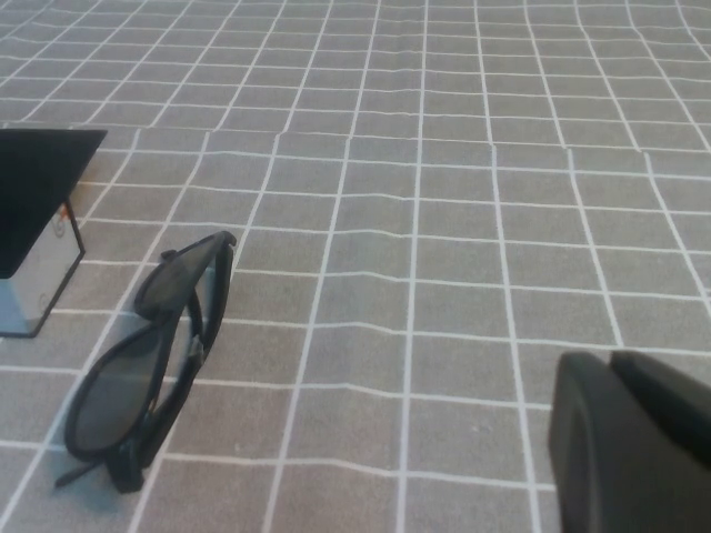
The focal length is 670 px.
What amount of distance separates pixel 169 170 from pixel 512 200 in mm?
221

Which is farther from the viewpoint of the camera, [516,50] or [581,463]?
[516,50]

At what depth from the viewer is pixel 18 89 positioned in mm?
536

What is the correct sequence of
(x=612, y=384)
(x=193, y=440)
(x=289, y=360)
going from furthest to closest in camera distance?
1. (x=289, y=360)
2. (x=193, y=440)
3. (x=612, y=384)

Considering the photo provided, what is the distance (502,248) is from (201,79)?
30.9cm

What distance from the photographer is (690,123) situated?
1.622ft

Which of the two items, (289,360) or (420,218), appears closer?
(289,360)

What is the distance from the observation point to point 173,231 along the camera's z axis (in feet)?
1.258

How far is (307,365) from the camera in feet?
0.993

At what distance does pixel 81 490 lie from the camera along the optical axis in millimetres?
253

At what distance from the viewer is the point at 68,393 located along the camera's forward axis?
0.949 ft

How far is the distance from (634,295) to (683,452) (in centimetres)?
28.6

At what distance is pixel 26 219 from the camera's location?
12.94 inches

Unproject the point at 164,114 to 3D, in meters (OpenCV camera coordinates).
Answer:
(-0.135, -0.119, 0.500)

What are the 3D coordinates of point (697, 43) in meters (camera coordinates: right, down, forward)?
(0.323, -0.212, 0.619)

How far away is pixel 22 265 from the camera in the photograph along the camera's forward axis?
0.311 meters

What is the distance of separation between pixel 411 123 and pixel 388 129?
0.064 ft

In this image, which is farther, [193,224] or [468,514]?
[193,224]

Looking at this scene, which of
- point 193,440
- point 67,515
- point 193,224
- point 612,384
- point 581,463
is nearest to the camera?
point 581,463

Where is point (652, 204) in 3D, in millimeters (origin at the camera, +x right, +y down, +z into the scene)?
(187, -42, 410)

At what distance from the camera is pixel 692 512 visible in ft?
0.197

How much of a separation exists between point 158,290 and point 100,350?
3.8 centimetres

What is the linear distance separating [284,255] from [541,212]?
15.7cm
